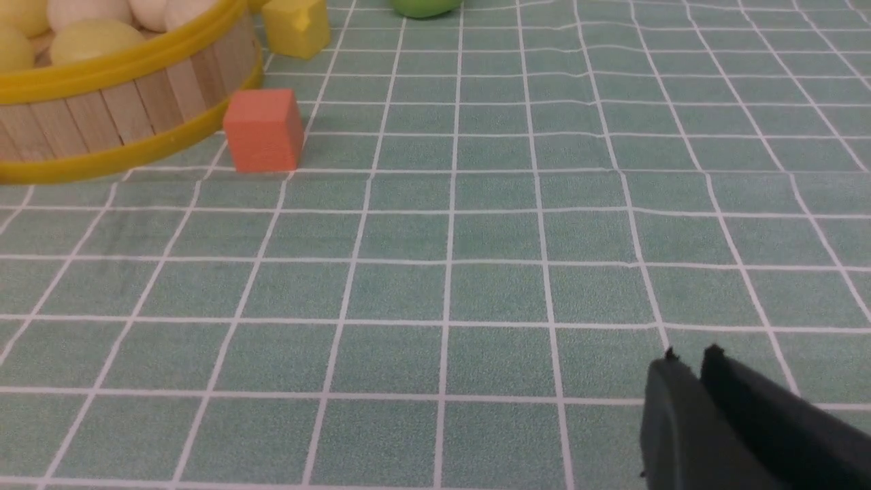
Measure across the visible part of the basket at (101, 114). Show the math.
Physical size ≈ 6.8 cm
Edge pixels: (110, 54), (148, 163)
Size in the image = sqrt((148 - 110)^2 + (163 - 54)^2) = 115 px
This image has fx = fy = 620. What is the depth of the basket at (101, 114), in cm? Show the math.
Distance from the camera = focal length * physical size / size in the image = 620 * 6.8 / 115 = 36.7 cm
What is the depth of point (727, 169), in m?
0.365
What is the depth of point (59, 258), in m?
0.325
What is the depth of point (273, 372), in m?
0.270
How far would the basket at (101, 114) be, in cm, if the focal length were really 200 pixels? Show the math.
Distance from the camera = focal length * physical size / size in the image = 200 * 6.8 / 115 = 11.8 cm
